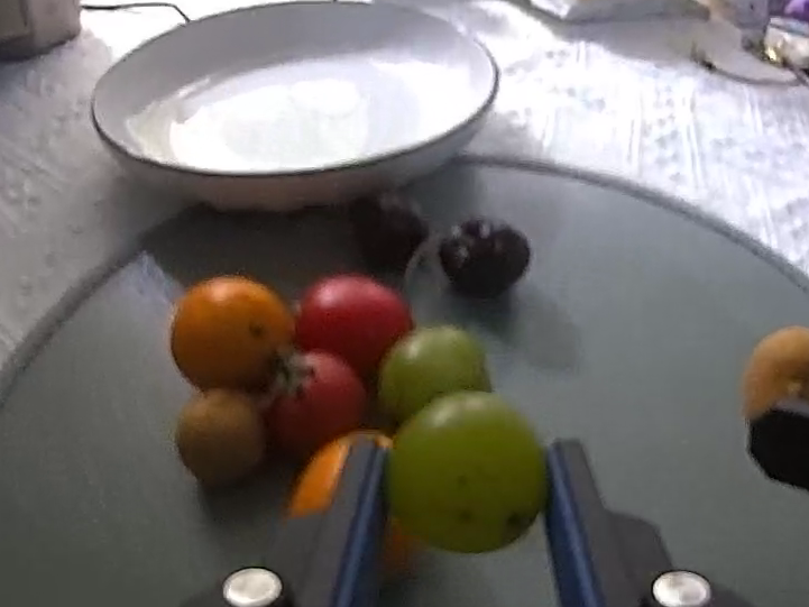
How far does the green fruit seen at <467, 469> lie from the point of view of this shot? The picture puts the green fruit seen at <467, 469> at a depth of 10.7 centimetres.
The green fruit seen at <467, 469> to the white plate seen at <286, 104>, how far? In the real scene, the green fruit seen at <467, 469> and the white plate seen at <286, 104> are separated by 24.0 centimetres, point to point.
Could a parallel gripper set to 1 centimetre close around the green fruit seen at <467, 469>? No.
